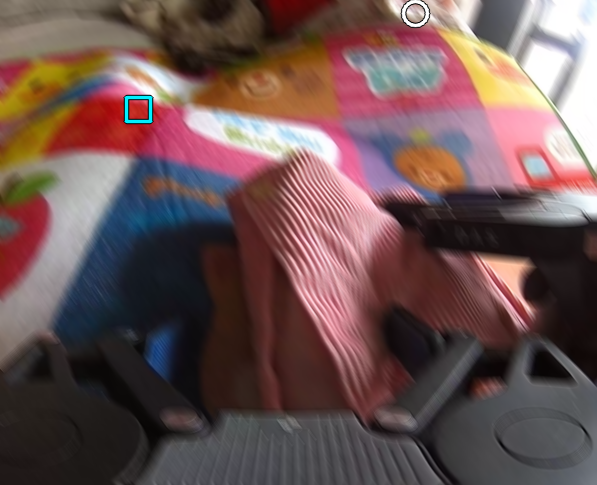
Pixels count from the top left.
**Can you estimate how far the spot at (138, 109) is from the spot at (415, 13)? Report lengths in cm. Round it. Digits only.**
61

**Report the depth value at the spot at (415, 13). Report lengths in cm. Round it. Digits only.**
61

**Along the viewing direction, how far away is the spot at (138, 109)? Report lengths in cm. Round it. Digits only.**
29

